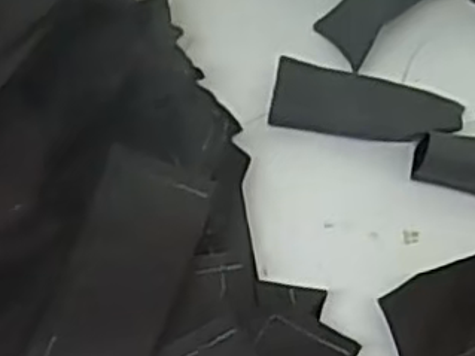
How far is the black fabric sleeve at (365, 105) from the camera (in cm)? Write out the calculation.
Edges: (273, 88), (462, 127)
Actual size ≈ 10.6 cm
Size in pixels = √((462 - 273)² + (127 - 88)²) = 193 px
Focal length ≈ 870 px
Distance = focal length × actual size / size in pixels = 870 × 10.6 / 193 = 47.8 cm
